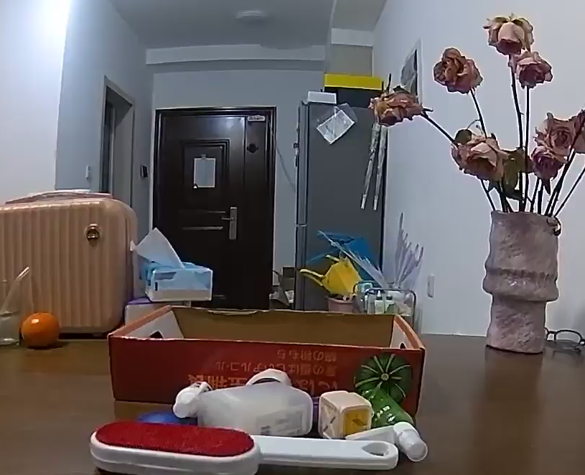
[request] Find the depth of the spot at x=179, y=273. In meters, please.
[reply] 0.85
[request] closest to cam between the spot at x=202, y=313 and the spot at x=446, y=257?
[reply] spot at x=202, y=313
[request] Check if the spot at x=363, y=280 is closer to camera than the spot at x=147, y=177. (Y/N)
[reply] Y.
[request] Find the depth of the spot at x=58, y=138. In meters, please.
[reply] 2.99
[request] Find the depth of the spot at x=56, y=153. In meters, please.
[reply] 2.97
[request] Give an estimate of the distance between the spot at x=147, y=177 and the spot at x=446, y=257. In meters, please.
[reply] 3.62
